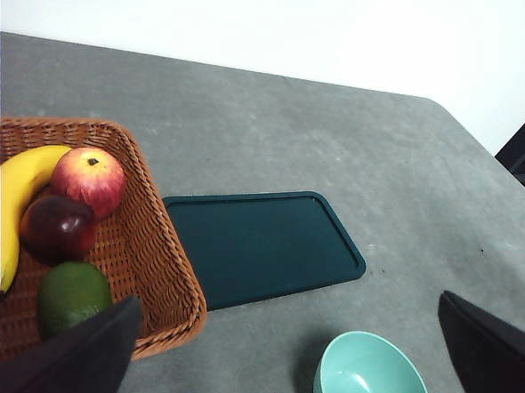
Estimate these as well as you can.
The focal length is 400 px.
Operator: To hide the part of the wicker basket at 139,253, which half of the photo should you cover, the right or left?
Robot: left
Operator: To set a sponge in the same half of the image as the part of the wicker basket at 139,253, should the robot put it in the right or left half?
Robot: left
